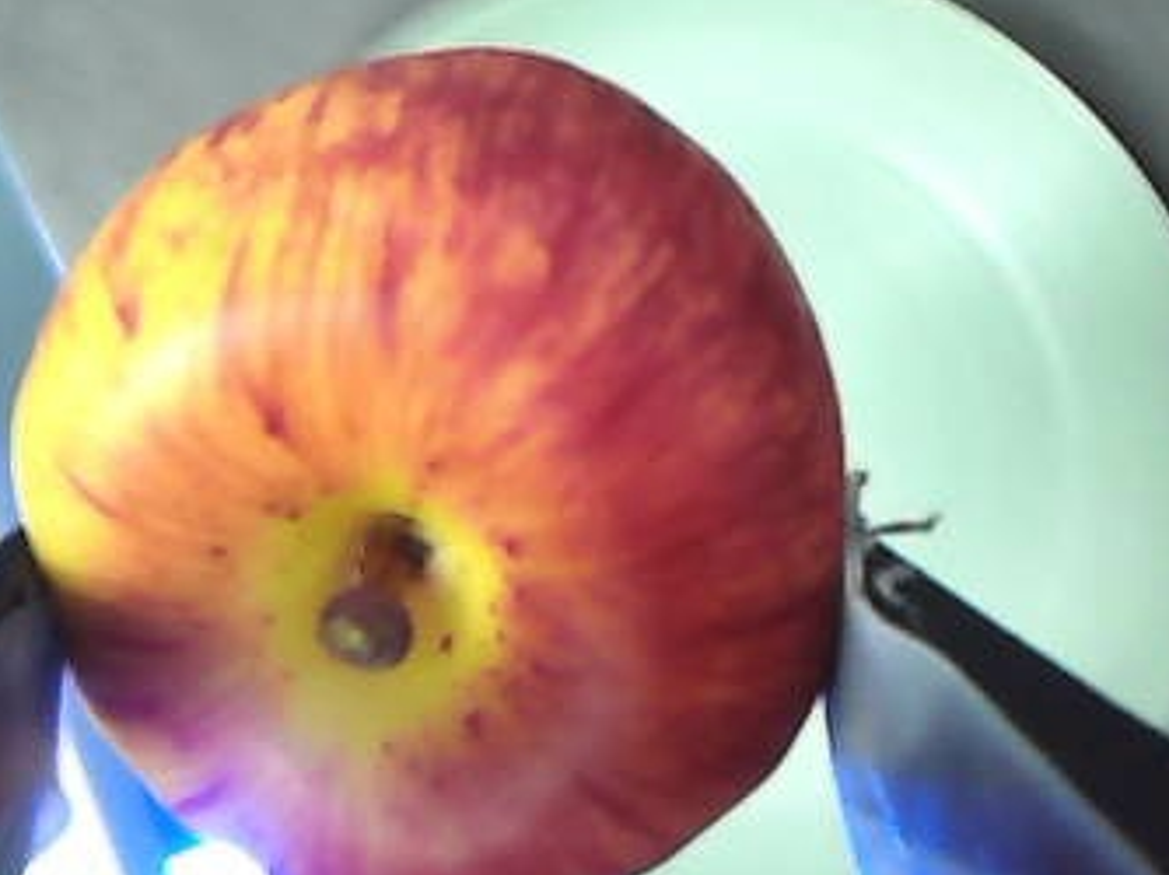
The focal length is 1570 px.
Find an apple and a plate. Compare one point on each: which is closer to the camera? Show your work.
Apple: at (428, 432), depth ≈ 10.7 cm
Plate: at (1020, 320), depth ≈ 31.4 cm
Comparison: 10.7 < 31.4
Closer to the camera: apple
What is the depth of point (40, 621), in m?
0.115
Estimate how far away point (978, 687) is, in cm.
10.1
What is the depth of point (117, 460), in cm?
11.1
